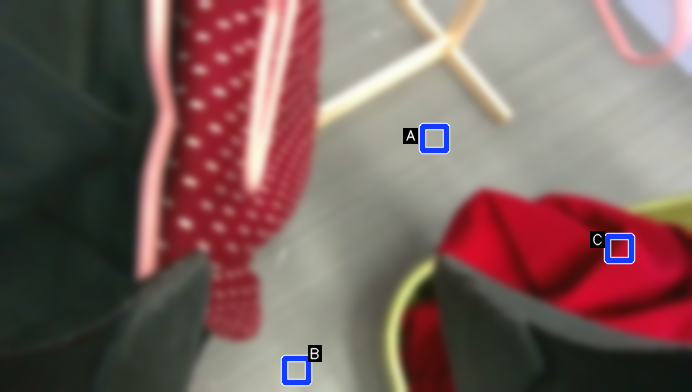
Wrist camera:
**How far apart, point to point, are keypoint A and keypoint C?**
30.5 centimeters

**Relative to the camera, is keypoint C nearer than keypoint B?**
Yes

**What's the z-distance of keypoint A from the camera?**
56.4 centimeters

